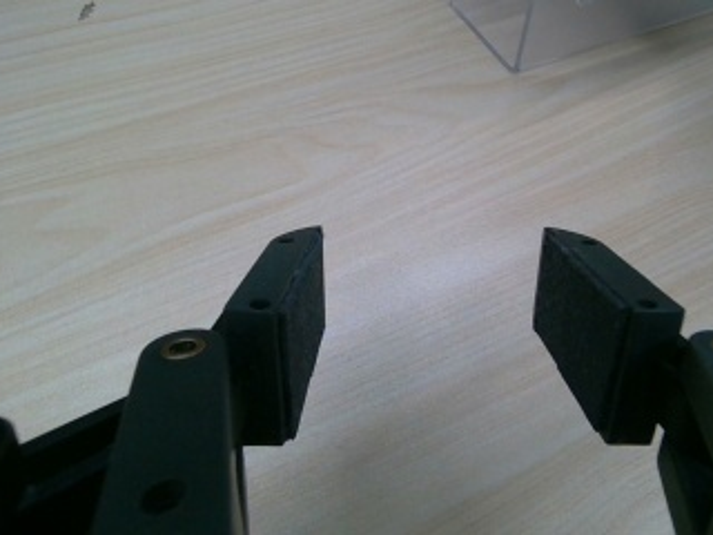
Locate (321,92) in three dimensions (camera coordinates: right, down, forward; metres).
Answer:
(-0.015, -0.077, 0.215)

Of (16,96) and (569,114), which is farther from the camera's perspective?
(16,96)

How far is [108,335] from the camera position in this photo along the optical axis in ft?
0.53

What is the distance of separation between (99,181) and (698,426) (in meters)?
0.20

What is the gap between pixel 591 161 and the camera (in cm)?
18.6

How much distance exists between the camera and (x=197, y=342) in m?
0.08

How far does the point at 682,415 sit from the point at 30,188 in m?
0.22

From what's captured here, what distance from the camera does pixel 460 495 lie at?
0.13m

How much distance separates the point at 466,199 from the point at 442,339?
0.190 ft

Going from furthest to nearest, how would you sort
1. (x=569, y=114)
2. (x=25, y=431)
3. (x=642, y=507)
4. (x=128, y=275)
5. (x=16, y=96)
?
(x=16, y=96) > (x=569, y=114) > (x=128, y=275) > (x=25, y=431) > (x=642, y=507)

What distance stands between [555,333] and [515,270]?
67 millimetres

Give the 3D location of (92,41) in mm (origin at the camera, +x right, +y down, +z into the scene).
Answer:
(-125, -108, 242)

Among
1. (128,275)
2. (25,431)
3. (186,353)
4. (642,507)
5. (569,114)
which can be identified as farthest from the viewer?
(569,114)

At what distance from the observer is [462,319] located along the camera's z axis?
15.5 cm

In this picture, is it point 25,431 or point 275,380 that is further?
point 25,431

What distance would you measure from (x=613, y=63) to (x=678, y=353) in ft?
0.63

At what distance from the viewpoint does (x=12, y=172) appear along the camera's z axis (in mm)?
200

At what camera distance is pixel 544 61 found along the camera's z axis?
21.4 centimetres

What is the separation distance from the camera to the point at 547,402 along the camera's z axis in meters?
0.14

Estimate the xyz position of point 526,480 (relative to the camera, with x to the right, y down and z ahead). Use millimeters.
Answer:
(47, 59, 129)

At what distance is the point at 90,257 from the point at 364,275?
9.6 centimetres

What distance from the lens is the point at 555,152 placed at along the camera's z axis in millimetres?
189

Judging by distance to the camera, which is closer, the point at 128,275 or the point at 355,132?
the point at 128,275
